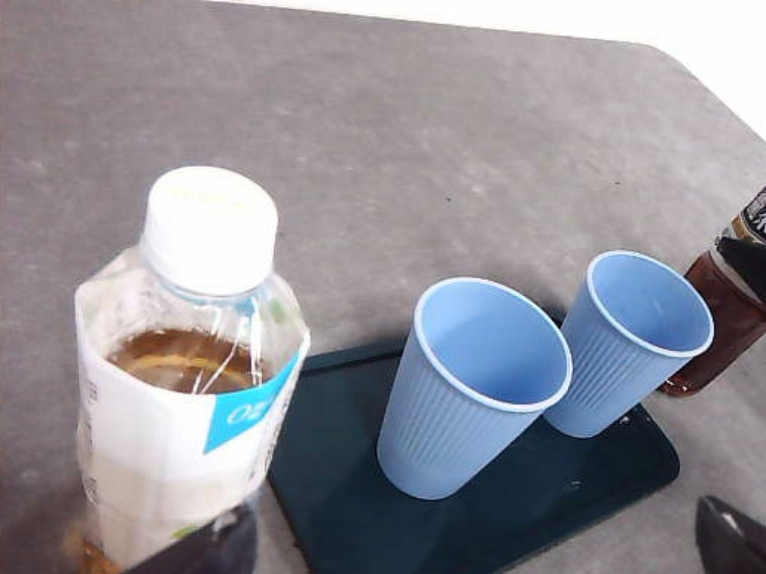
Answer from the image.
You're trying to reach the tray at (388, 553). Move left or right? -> left
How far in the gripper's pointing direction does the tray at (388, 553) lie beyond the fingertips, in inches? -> ~7.4 in
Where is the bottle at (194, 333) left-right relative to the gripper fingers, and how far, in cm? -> 7.6 cm left
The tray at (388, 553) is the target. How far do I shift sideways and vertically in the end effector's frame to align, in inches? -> 1.9 in left, then 5.8 in down
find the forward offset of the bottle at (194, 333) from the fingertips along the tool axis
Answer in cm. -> ~6.5 cm
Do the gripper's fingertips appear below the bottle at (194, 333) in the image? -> yes
